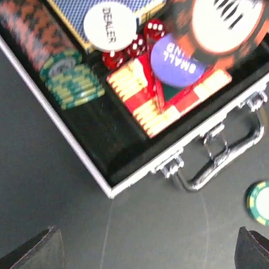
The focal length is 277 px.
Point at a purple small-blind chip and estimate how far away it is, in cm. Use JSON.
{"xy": [175, 58], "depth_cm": 22.9}
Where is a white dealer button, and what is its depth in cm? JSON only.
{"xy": [108, 22], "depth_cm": 24.4}
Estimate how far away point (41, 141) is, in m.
0.251
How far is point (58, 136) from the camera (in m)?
0.252
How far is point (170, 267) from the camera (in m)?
0.236
